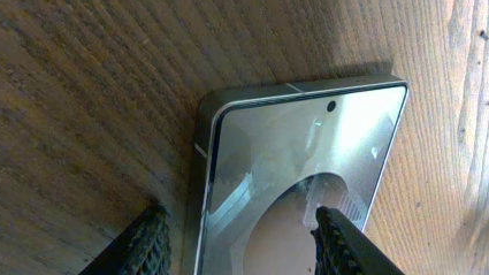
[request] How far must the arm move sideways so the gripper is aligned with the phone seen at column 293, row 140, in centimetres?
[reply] Right: 1.2 centimetres.
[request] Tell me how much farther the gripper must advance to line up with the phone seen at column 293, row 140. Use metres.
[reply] 0.018 metres.
